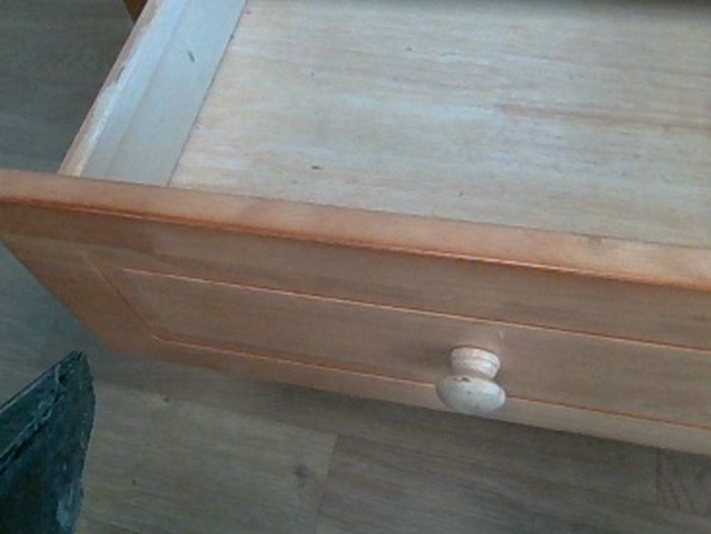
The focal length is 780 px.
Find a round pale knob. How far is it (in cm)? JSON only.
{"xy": [468, 392], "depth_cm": 27.0}
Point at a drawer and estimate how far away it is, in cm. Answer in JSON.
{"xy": [614, 139], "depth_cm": 37.2}
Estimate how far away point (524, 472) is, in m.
0.59
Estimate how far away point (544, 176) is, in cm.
36.6
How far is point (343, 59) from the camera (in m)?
0.43
